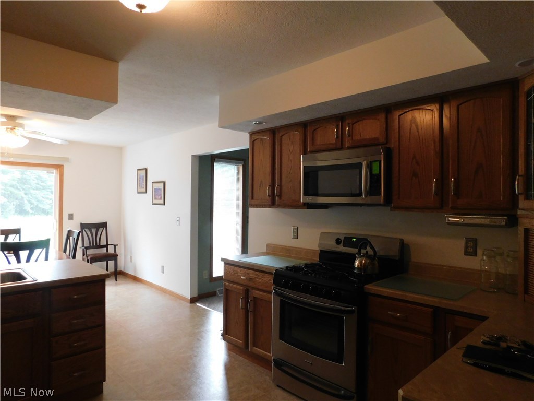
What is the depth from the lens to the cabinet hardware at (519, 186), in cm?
191.0
